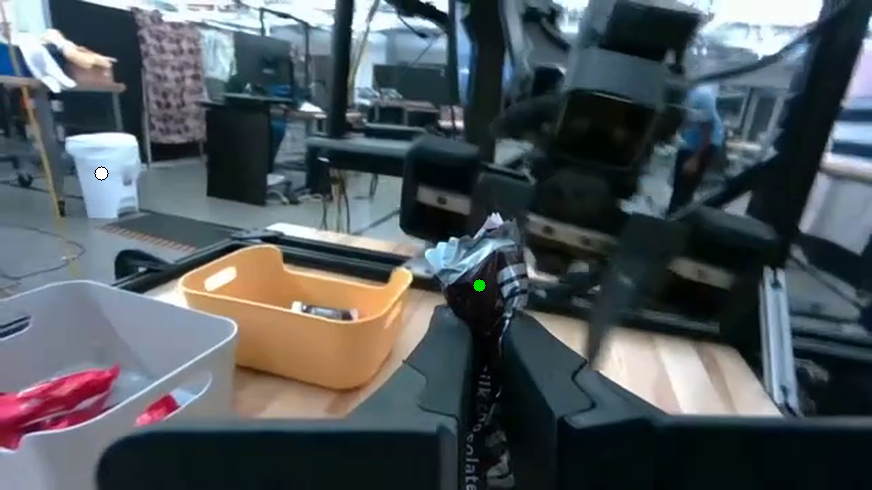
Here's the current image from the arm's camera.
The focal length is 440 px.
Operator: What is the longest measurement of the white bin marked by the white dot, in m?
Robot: 0.66
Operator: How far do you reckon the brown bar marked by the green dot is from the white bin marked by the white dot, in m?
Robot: 4.20
